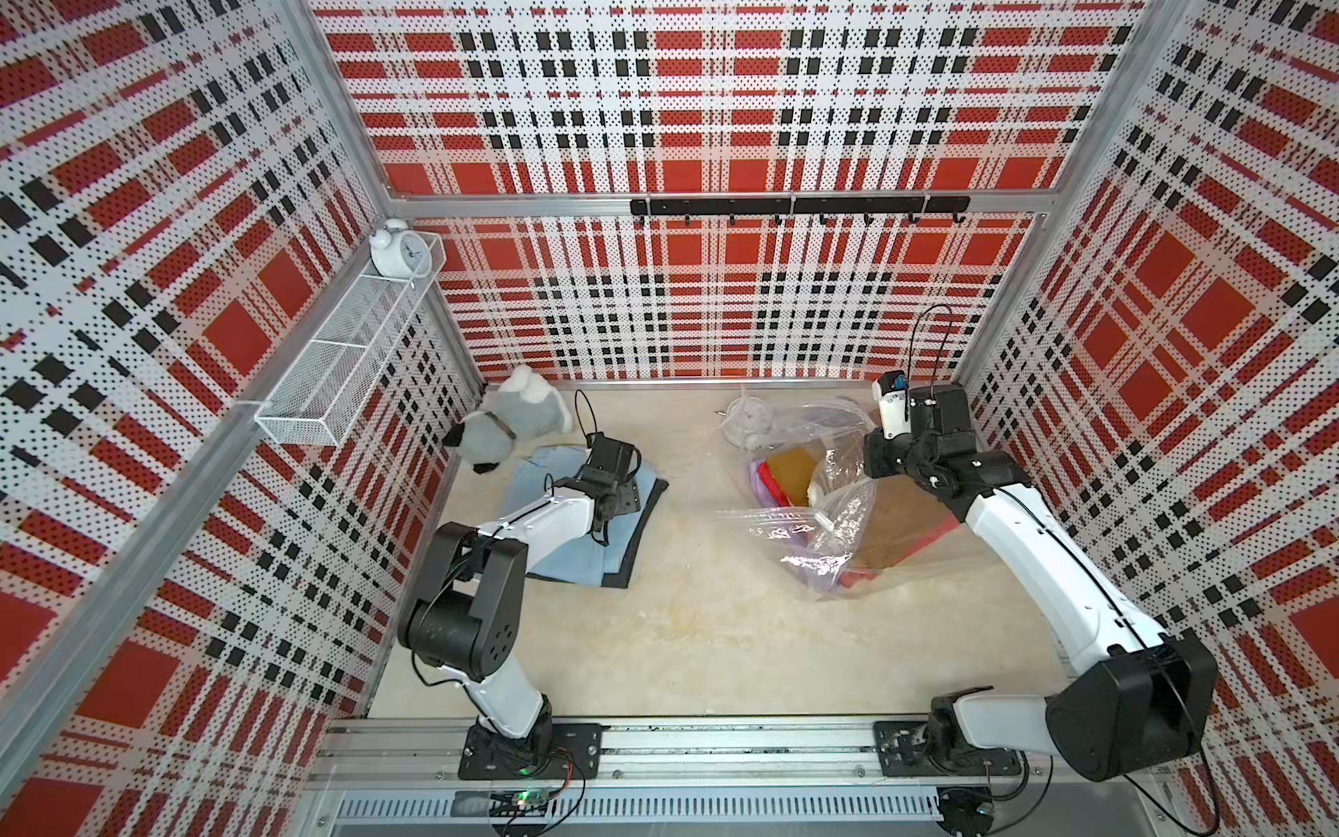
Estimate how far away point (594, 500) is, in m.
0.679
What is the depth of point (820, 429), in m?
0.879
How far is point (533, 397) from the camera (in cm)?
107.4
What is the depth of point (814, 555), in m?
0.789
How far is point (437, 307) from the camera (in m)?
1.069
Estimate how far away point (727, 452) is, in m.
1.121
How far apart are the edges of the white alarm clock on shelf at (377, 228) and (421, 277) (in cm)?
9.1
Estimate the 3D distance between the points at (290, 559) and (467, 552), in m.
0.384
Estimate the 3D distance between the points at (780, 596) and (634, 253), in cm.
71.1
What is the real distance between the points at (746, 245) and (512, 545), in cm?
75.3
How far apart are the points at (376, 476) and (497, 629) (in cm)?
58.0
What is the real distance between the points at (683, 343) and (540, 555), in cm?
74.8
